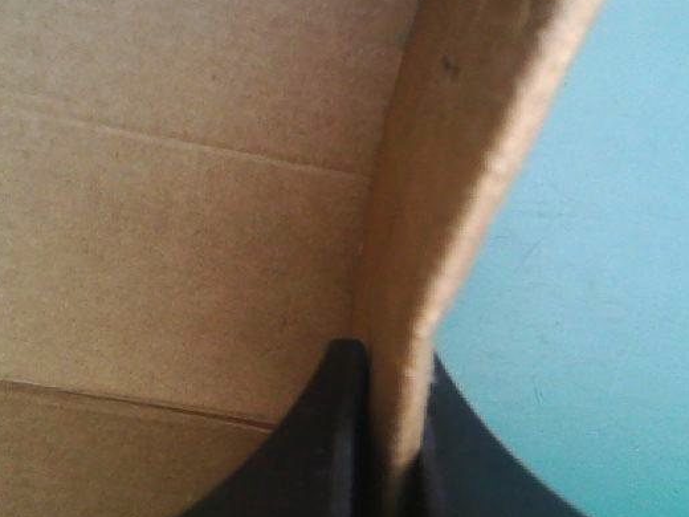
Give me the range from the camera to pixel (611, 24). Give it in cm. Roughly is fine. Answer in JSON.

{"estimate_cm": 18}

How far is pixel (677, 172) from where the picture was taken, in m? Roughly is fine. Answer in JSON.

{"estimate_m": 0.19}

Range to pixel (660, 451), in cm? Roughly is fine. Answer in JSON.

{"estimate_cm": 21}

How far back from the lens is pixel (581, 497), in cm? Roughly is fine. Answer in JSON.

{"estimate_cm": 21}

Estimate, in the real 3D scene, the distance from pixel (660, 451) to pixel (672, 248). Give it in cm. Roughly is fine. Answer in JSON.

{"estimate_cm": 6}

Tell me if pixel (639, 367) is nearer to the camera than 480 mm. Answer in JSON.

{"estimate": true}

